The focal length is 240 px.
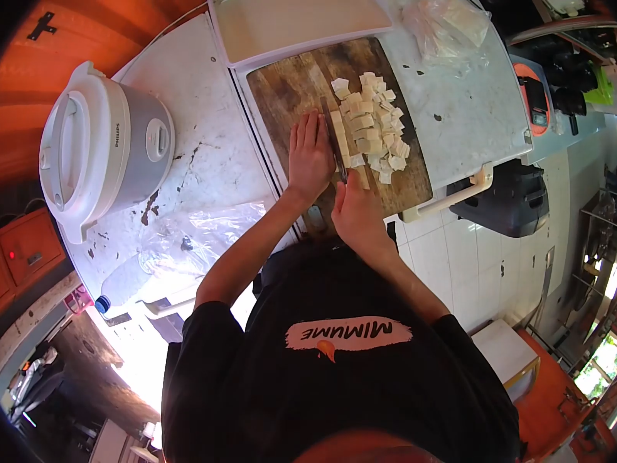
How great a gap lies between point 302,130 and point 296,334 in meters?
0.329

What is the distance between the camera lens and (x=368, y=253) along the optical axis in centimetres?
31.7

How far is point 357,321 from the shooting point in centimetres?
26.0

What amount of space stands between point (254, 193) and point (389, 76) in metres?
0.383

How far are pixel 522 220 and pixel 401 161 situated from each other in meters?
0.839

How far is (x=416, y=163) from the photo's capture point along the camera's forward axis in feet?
1.507

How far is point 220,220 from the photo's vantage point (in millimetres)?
490

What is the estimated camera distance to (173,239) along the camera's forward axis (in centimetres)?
50.6

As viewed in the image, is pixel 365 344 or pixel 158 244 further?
pixel 158 244

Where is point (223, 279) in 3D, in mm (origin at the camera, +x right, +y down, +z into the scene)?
(-134, 75, 352)

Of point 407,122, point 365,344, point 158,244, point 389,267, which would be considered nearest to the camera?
point 365,344

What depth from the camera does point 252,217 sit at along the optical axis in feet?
1.631

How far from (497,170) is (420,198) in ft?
2.376

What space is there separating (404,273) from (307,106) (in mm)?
354

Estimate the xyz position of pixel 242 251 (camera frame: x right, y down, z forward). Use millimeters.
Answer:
(-107, 31, 373)

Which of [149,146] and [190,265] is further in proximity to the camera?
[190,265]

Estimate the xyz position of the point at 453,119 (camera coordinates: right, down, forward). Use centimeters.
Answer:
(34.5, -27.3, 44.9)

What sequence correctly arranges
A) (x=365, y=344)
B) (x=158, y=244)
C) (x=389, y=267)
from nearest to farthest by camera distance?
(x=365, y=344) → (x=389, y=267) → (x=158, y=244)

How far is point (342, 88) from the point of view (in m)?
0.408

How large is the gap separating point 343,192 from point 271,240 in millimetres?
141

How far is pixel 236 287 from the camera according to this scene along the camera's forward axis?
0.359m

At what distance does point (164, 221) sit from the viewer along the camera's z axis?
0.491 m

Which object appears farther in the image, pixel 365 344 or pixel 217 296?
pixel 217 296
